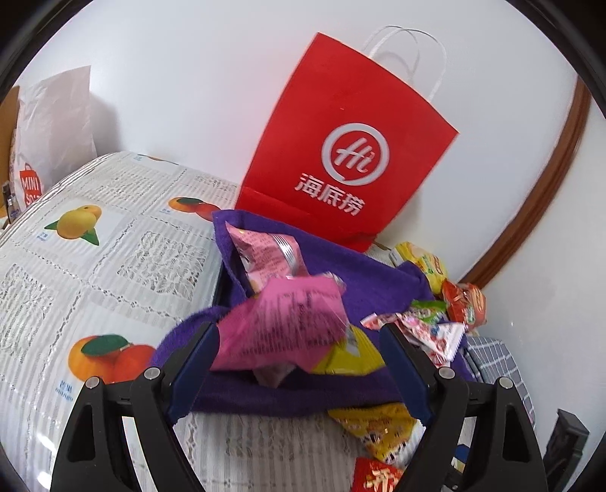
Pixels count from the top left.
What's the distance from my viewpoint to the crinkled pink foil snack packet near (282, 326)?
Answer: 12.6cm
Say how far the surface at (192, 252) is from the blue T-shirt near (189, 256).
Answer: Blue T-shirt not visible
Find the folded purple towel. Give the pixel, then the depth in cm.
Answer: (379, 279), 34.2cm
